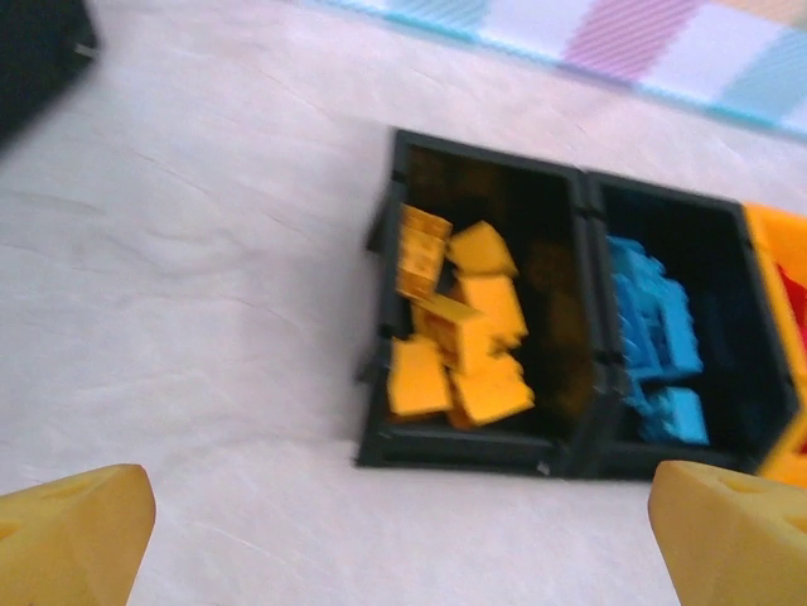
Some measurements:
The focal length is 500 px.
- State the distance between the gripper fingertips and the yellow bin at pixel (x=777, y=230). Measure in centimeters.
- 36.8 centimetres
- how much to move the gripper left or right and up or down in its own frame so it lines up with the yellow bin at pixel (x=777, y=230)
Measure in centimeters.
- right by 26.2 centimetres / down by 2.9 centimetres
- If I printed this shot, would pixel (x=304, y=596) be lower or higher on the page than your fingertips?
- lower
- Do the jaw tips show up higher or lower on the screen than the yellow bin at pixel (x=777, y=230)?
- lower
